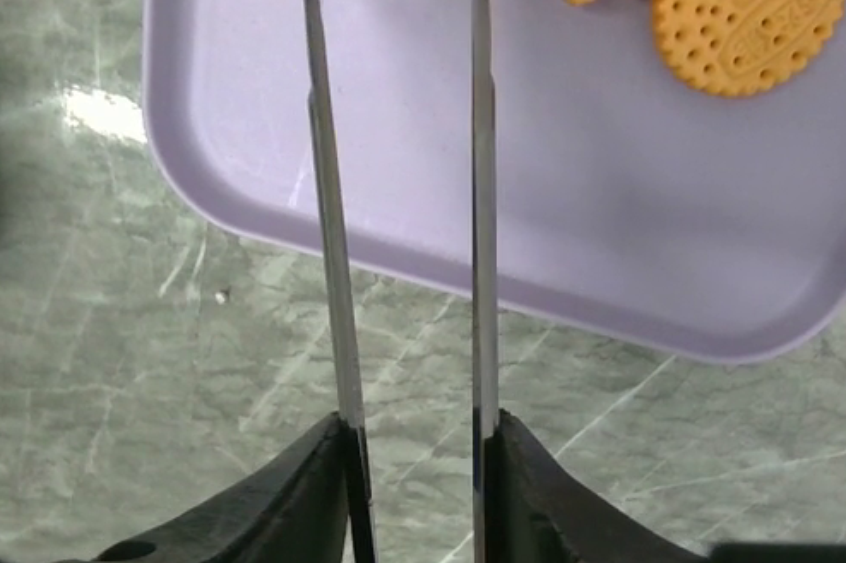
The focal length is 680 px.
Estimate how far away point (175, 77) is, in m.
0.201
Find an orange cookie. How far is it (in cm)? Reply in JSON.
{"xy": [747, 7], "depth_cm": 16.9}
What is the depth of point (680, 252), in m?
0.215
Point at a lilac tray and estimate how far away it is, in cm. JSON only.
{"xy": [675, 219], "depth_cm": 21.0}
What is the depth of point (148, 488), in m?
0.293
